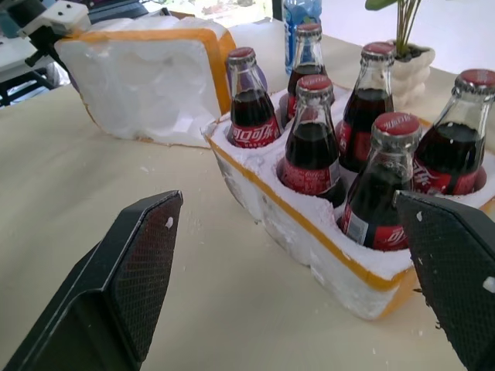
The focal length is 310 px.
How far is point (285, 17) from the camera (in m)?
0.562
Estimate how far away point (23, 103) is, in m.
0.707
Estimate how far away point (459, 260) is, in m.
0.071
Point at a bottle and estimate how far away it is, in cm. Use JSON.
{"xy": [449, 154], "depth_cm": 23.0}
